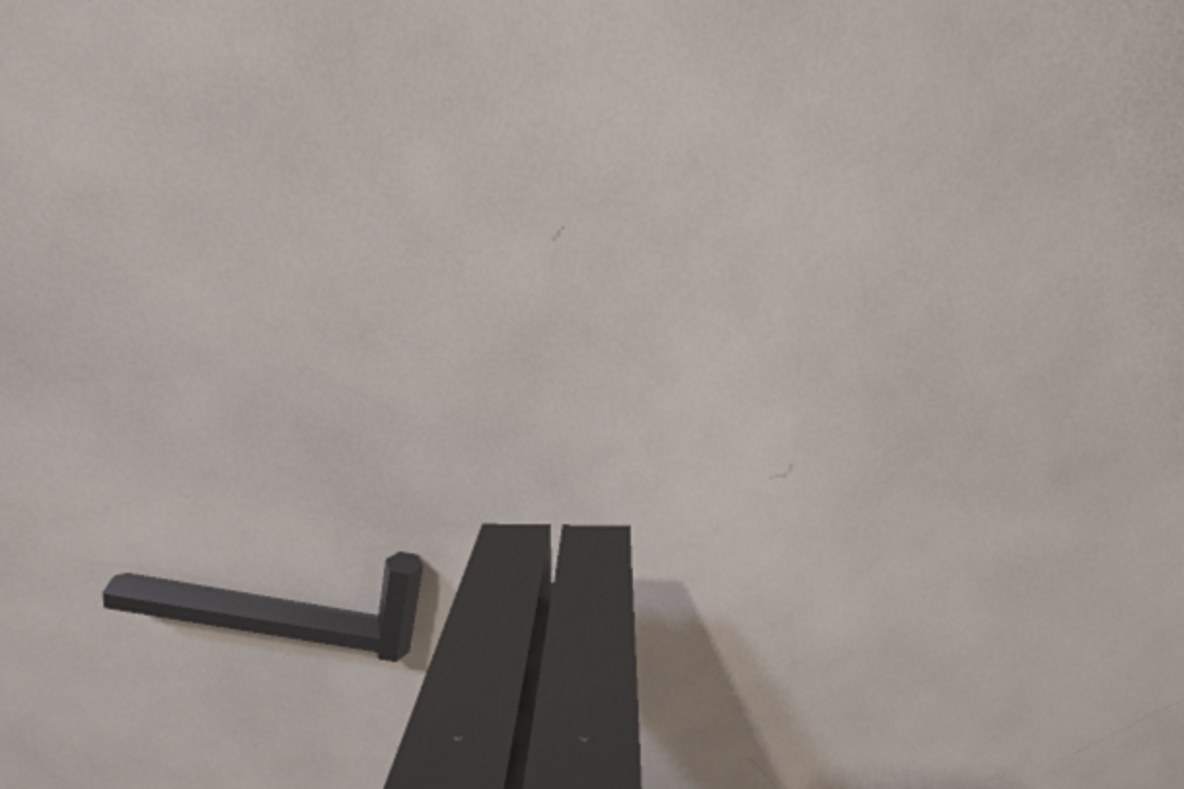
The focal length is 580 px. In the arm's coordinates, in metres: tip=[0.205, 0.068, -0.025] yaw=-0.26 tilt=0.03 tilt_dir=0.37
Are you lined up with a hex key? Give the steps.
Hex key: at (283, 612)
Going straight down, the gripper lands at: (564, 516)
Offset right in the image: about -0.063 m
Offset up in the image: about -0.023 m
Image right, in the arm's axes = (cos(yaw), sin(yaw)) = (cos(-0.26), sin(-0.26)) = (0.966, -0.257)
Image up, in the arm's axes = (-sin(yaw), cos(yaw)) = (0.257, 0.966)
Move = offset right * image right + offset up * image up = -0.063 * (0.966, -0.257) + (-0.023) * (0.257, 0.966) = (-0.067, -0.006) m
New position = tip + move = (0.205, 0.068) + (-0.067, -0.006) = (0.138, 0.062) m
Length of the move = sqrt((-0.067)^2 + (-0.006)^2) = 0.067 m
Lined up (within 0.02 m)? 0.067 >= 0.02, so no
